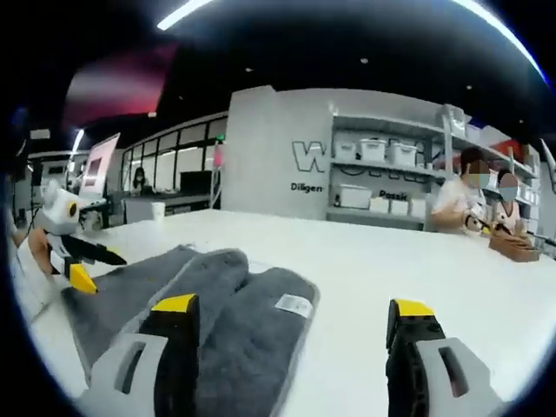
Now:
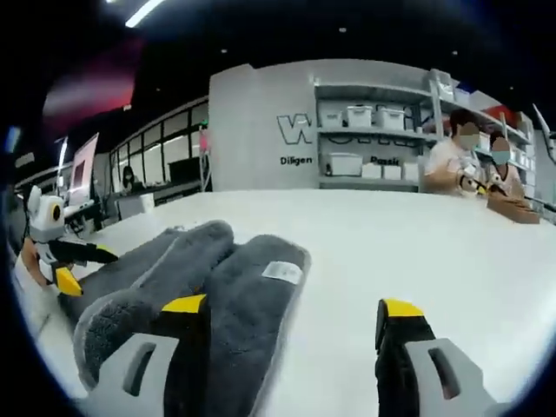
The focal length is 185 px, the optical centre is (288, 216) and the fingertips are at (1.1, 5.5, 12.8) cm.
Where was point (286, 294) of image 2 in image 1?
[297, 326]
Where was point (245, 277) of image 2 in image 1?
[260, 307]
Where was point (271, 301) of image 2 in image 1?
[284, 331]
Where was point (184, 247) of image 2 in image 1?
[199, 269]
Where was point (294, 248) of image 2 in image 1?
[306, 282]
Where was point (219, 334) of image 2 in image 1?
[236, 358]
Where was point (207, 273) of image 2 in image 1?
[224, 299]
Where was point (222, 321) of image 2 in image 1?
[239, 345]
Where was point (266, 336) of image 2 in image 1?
[280, 363]
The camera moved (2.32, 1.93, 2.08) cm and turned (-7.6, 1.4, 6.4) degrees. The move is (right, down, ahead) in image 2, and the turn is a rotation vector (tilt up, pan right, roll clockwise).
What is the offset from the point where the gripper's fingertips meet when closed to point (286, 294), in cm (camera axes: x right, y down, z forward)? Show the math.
Match in image 1: (297, 326)
Lens distortion: too large to triangulate
Depth by eye ≈ 19.6 cm
Right of the camera ≈ -0.3 cm
Down from the camera ≈ 8.8 cm
Offset = (right, down, depth) − fingertips = (-0.3, 8.8, 19.6) − (1.1, 5.5, 12.8) = (-1.4, 3.3, 6.8) cm
If I closed now, would that point be between the fingertips? no
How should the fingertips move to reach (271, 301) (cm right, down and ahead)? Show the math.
Match in image 1: (284, 331)
Lens distortion: too large to triangulate
Depth by eye ≈ 18.4 cm
Right of the camera ≈ -1.9 cm
Down from the camera ≈ 9.2 cm
Offset = (right, down, depth) − fingertips = (-1.9, 9.2, 18.4) − (1.1, 5.5, 12.8) = (-3.0, 3.7, 5.6) cm
If I closed now, would that point be between the fingertips? no
